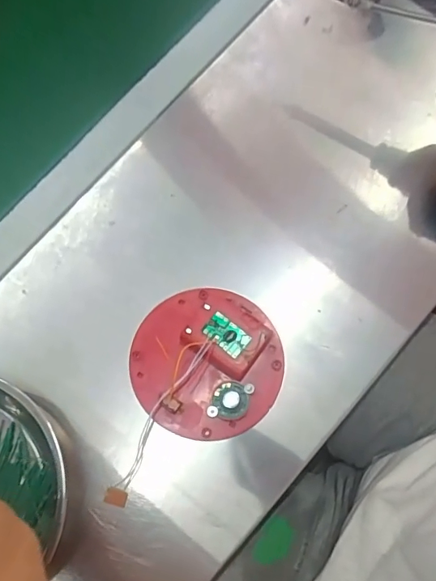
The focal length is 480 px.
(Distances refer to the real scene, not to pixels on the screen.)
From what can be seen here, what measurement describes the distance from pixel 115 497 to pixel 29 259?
0.218 meters

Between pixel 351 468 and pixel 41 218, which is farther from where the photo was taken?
pixel 351 468

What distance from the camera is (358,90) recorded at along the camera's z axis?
48.4 centimetres

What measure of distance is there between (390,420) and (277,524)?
159 millimetres

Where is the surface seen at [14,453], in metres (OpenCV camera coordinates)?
(-0.165, 0.133, 0.365)

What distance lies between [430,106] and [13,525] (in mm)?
489

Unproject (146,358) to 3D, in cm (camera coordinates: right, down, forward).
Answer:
(-6.0, 5.9, 38.9)

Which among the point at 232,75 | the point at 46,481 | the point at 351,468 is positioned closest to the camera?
the point at 46,481

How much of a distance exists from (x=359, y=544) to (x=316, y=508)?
0.089 metres

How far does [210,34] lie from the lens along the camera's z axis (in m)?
0.542

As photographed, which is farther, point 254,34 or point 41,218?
point 254,34

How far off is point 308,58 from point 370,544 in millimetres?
449

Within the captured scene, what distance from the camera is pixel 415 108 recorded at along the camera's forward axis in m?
0.483

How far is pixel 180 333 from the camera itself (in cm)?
39.6

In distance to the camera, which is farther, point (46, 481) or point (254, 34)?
point (254, 34)

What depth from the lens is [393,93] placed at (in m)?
0.485

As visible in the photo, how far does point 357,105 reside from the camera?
490 millimetres

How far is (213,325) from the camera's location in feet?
1.239

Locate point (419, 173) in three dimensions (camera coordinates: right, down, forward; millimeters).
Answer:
(191, -106, 485)

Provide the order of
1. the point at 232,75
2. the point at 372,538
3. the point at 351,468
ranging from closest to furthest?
the point at 372,538
the point at 232,75
the point at 351,468

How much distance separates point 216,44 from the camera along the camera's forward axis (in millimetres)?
550

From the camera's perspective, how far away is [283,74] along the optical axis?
19.05 inches
